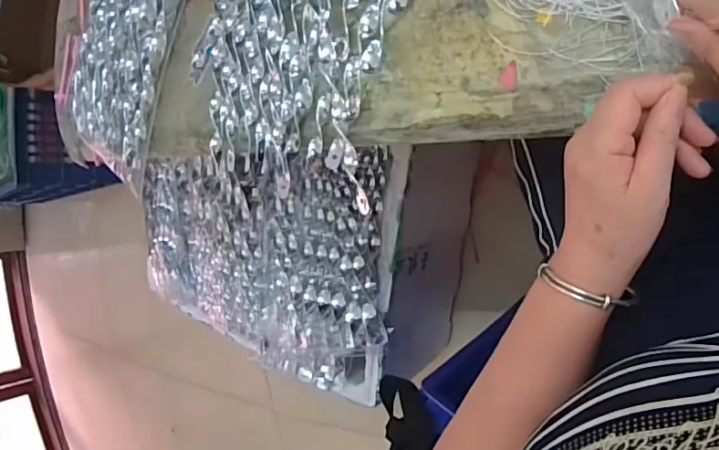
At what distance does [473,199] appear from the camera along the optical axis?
3.422ft

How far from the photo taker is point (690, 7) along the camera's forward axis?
235 mm

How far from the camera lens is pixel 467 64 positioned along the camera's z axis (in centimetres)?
36.6

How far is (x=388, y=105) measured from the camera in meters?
0.398

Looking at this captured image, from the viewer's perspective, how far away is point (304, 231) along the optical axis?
2.734 feet

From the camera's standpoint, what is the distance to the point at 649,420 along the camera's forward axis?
20.7 centimetres

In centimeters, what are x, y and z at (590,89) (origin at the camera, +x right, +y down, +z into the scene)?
(13.9, -8.3, 31.7)

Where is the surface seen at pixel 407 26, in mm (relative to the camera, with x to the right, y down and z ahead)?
(30, -139, 385)

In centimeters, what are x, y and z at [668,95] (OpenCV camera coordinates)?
(15.8, -6.6, 25.5)

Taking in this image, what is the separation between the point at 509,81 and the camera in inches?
13.85

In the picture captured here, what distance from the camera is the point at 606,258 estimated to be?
0.279 meters

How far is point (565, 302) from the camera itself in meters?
0.299
